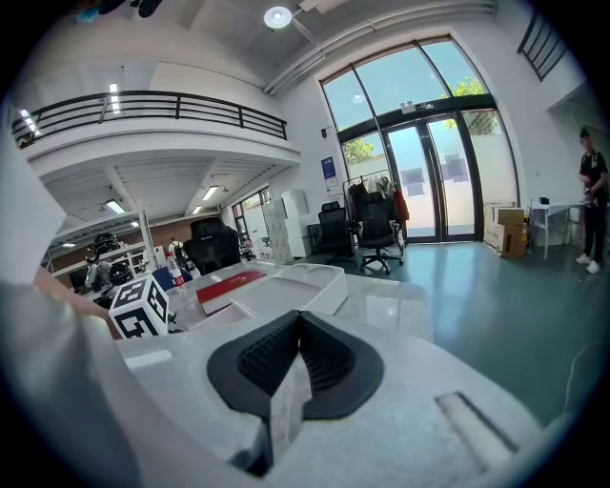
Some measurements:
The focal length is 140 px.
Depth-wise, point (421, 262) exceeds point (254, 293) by 143.0 centimetres.
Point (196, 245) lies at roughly 107.6 centimetres from the camera.
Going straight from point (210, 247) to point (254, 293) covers 104.1 centimetres.
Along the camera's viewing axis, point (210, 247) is 113.0 centimetres out.
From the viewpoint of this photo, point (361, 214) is 242.8 centimetres away.
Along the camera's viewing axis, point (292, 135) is 324.1 centimetres out.
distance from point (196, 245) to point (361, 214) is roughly 242.4 centimetres
